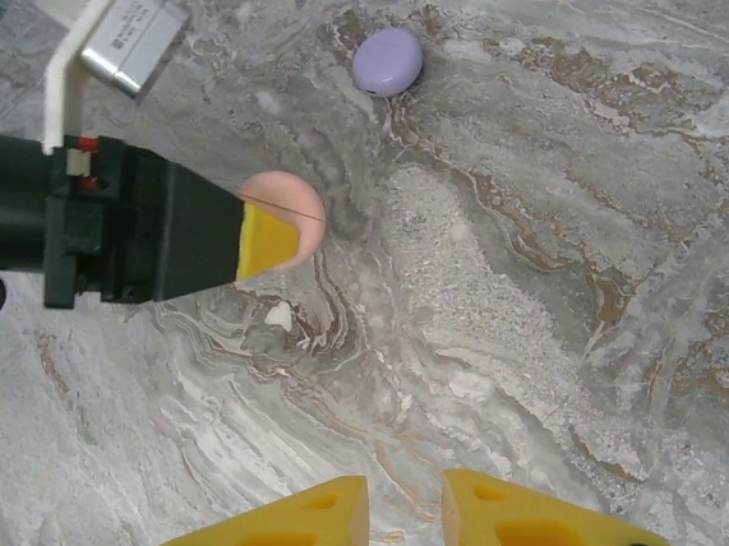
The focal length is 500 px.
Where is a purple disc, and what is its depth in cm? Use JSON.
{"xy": [387, 61], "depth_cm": 33.6}
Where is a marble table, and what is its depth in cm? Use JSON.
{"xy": [564, 255], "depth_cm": 27.5}
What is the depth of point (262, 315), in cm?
33.1
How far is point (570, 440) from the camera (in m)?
0.247
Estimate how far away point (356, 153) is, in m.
0.345
